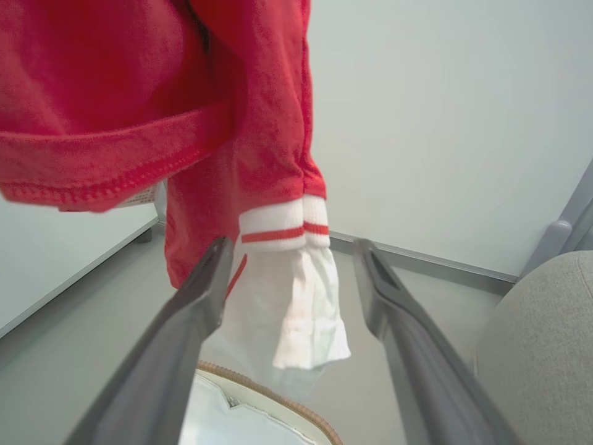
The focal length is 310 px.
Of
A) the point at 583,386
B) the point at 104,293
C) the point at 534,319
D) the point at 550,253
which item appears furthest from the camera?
the point at 104,293

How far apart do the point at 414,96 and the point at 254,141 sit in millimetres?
628

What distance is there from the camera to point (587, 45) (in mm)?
498

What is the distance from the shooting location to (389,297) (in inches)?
3.04

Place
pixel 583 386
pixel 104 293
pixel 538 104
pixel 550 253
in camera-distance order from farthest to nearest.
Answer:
pixel 104 293 → pixel 550 253 → pixel 538 104 → pixel 583 386

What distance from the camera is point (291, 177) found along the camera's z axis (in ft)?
0.33

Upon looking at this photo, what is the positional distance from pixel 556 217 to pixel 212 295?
0.79 metres

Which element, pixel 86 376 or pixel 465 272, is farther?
pixel 465 272

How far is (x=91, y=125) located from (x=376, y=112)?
26.10 inches

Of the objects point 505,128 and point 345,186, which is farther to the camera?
point 345,186

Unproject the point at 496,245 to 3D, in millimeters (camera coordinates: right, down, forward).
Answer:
(464, 54, 709)

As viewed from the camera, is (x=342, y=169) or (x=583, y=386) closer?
(x=583, y=386)

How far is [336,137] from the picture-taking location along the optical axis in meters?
0.73

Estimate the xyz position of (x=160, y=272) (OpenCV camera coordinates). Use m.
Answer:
(-0.396, 0.146, 0.853)

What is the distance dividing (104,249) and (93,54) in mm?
807

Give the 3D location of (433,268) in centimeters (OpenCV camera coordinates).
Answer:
(37.8, 12.8, 84.2)

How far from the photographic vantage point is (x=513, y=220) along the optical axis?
67.0 cm

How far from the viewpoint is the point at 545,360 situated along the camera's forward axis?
314 mm

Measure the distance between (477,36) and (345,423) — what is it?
72.1cm

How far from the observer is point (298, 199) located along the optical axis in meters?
0.10

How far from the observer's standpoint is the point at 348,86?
0.66 meters

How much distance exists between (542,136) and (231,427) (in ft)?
2.42

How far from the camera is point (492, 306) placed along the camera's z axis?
0.74 meters
